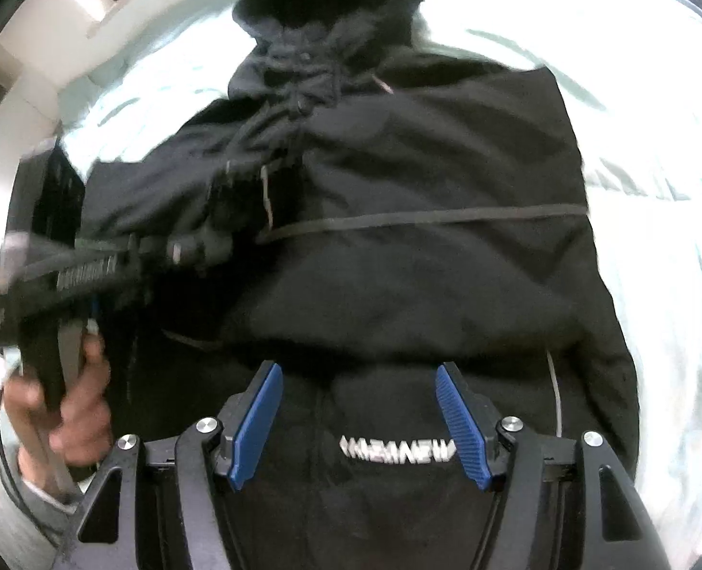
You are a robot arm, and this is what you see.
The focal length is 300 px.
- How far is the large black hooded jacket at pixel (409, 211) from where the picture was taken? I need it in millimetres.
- 196 mm or so.
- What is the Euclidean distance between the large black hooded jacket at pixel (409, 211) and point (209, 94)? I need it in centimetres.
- About 37.6 cm.
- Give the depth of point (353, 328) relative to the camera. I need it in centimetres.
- I'd say 18.5 cm.
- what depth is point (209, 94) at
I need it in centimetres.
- The camera is 34.0 cm from point (209, 94).
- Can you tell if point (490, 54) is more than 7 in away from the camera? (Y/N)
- Y
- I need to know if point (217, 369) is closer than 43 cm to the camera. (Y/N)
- Y
